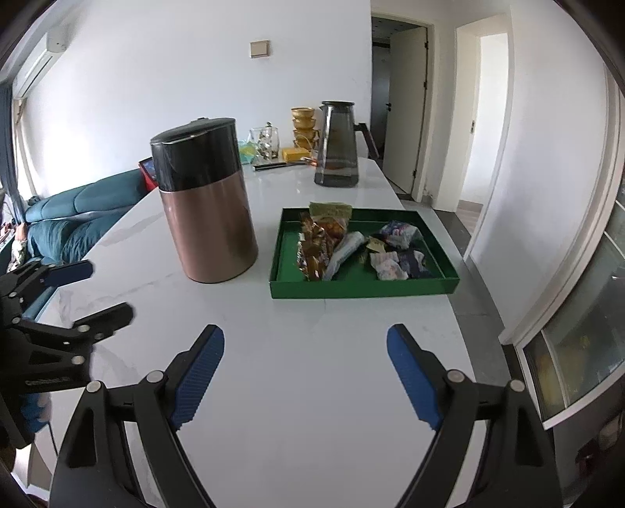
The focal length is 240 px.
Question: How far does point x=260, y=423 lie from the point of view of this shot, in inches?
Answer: 8

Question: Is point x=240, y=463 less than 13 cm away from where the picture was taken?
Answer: Nope

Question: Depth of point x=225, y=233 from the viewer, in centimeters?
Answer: 34

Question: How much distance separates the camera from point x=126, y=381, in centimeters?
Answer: 23

